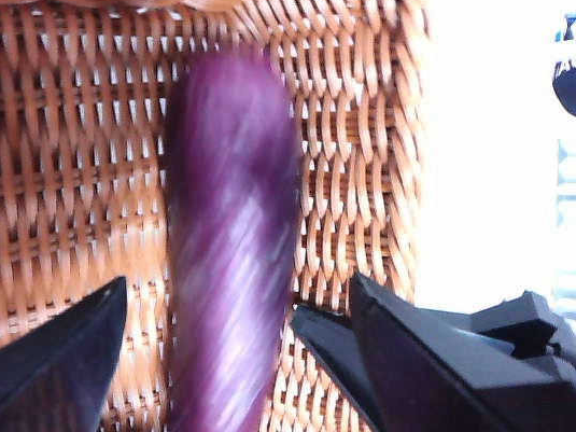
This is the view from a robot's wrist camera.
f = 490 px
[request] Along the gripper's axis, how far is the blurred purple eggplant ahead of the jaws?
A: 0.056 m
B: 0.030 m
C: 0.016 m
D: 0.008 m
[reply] B: 0.030 m
